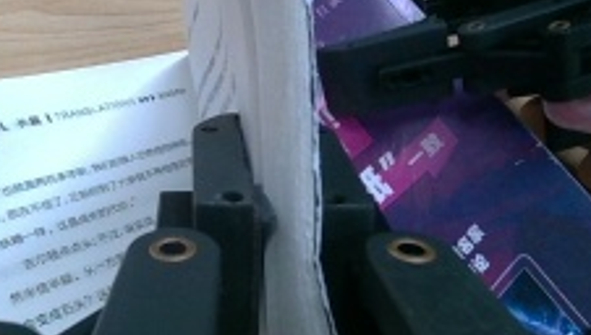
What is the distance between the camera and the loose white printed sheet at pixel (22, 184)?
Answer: About 6 inches
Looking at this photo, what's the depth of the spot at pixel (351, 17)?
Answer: About 8 inches
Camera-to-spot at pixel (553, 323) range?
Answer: About 6 inches
